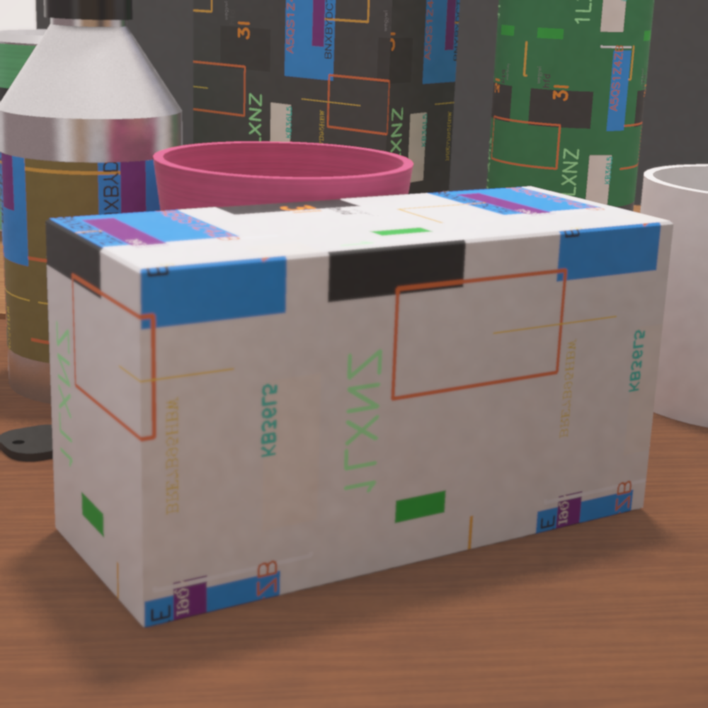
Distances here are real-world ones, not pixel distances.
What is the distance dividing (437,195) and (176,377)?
0.126 metres

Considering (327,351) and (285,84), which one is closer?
(327,351)

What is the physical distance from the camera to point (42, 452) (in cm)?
40.1

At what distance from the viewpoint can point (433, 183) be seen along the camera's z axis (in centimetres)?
70.1

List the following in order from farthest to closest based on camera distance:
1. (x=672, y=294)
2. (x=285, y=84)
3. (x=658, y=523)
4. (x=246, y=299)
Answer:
(x=285, y=84) > (x=672, y=294) > (x=658, y=523) > (x=246, y=299)

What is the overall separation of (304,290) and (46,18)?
832 mm

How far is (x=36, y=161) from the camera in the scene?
16.95 inches

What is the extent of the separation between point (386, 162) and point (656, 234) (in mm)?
106

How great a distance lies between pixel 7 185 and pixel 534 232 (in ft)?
0.657

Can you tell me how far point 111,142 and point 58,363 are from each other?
0.393 ft

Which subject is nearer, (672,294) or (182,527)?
(182,527)

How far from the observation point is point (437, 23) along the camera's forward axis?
67.4cm

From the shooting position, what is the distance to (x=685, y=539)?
14.27 inches

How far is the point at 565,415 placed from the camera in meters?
0.355

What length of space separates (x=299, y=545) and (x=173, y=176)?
0.413ft

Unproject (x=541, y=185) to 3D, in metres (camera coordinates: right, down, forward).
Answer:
(0.092, -0.083, 0.632)

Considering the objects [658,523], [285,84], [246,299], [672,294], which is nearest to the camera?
[246,299]

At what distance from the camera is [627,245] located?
13.80 inches

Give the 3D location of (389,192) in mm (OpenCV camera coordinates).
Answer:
(11, -49, 388)

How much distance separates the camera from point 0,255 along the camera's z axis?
667 mm

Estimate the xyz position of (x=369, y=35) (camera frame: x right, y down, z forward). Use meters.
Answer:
(0.008, -0.162, 0.653)

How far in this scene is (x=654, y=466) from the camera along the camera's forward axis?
41.7 cm
